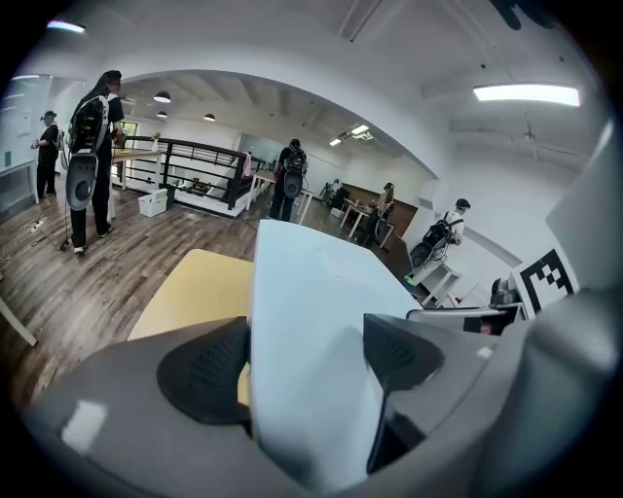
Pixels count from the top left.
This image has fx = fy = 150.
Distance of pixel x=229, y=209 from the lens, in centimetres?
226.6 centimetres
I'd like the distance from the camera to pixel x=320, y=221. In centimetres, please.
436.3 centimetres
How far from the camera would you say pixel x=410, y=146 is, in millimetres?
2061 millimetres
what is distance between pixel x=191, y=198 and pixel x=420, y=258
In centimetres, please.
392.9 centimetres
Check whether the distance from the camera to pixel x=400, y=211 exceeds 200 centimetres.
yep
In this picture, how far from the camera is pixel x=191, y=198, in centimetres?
206.6 centimetres
